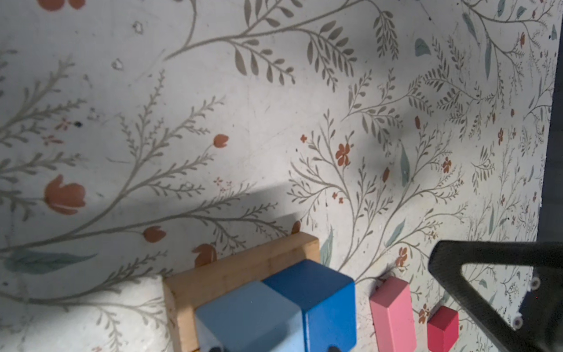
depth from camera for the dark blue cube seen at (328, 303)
Along the camera's viewing axis, the dark blue cube seen at (328, 303) is 11.3 cm out.

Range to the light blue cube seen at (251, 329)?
The light blue cube seen at (251, 329) sits 9.7 cm from the camera.

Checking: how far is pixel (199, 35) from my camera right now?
The estimated depth of pixel (199, 35) from the camera is 11.8 cm.

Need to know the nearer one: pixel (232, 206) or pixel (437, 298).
Of pixel (232, 206) and pixel (437, 298), the camera is closer to pixel (232, 206).

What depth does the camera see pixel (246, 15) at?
The camera is separated from pixel (246, 15) by 13.1 cm.

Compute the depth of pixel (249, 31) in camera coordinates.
Judging by eye, pixel (249, 31) is 13.2 cm from the camera.

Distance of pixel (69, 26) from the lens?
Judging by eye, pixel (69, 26) is 9.2 cm from the camera.

